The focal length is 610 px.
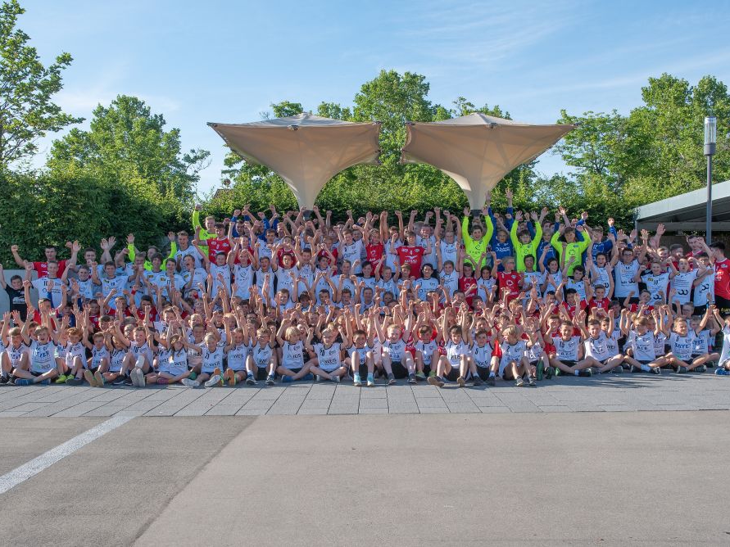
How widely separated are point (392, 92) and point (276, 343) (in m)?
32.1

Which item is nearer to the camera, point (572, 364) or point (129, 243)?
point (572, 364)

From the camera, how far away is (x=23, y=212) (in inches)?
525

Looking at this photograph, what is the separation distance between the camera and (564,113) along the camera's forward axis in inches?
1302

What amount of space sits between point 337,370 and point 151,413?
2.88 metres

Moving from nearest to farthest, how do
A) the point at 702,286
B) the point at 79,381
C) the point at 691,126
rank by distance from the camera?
1. the point at 79,381
2. the point at 702,286
3. the point at 691,126

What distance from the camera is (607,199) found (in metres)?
18.6

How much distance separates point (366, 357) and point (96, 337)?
424 centimetres

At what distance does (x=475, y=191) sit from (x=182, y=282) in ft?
26.1

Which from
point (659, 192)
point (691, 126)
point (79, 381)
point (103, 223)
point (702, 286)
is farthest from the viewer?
point (691, 126)

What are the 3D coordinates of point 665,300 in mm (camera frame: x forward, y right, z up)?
(10952, 5439, -481)

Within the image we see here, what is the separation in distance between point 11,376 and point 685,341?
413 inches

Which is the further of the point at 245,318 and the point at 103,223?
the point at 103,223

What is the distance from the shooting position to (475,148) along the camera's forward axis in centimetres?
1470

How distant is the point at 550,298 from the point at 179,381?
6.15 metres

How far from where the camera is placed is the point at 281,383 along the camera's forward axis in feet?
29.7

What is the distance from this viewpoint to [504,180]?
35.1 meters

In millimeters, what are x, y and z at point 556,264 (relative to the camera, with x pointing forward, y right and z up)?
(11158, 3529, 174)

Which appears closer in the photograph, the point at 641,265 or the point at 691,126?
the point at 641,265

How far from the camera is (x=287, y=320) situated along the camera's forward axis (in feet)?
31.7

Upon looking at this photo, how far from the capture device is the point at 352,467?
198 inches

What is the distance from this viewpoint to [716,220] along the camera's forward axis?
16.7m

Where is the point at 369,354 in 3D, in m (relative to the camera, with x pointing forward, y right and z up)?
(9.02, 0.07, -1.21)
